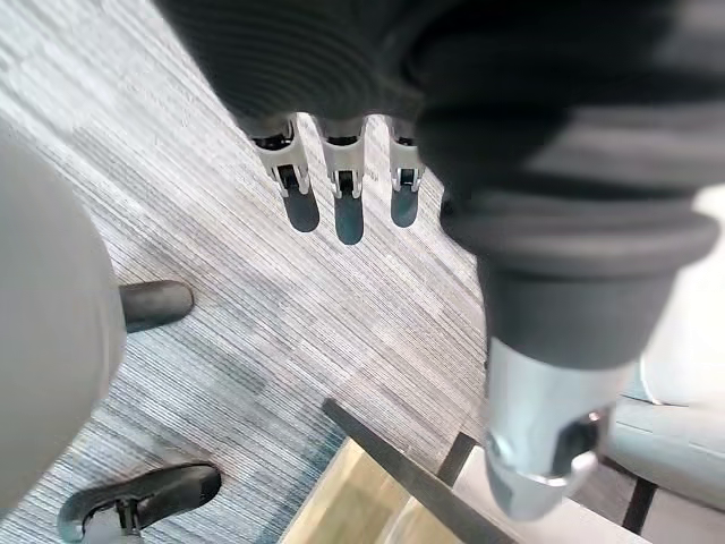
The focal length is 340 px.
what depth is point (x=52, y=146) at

Roughly 45.4 centimetres

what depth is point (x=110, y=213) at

Roughly 47.7 centimetres

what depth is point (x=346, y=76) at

Roughly 6.5 centimetres

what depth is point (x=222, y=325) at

Roughly 53.1 centimetres

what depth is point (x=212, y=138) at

Roughly 53.4 centimetres

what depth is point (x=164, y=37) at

Roughly 51.4 centimetres

